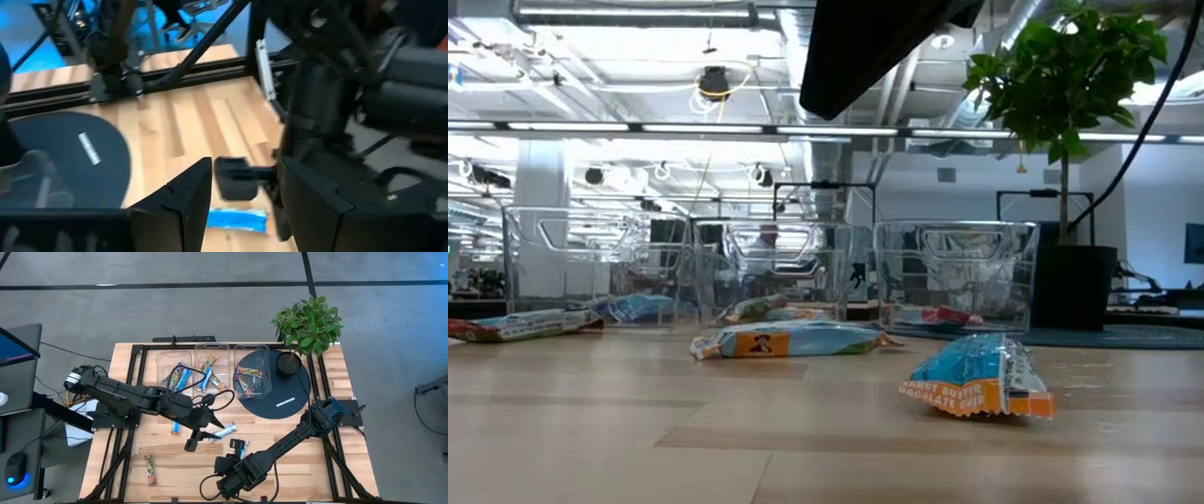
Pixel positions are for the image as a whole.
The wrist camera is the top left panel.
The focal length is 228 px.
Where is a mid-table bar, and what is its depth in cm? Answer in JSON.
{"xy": [237, 220], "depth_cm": 36.4}
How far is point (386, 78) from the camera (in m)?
0.161
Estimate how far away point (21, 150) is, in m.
0.447
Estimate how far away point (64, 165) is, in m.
0.439
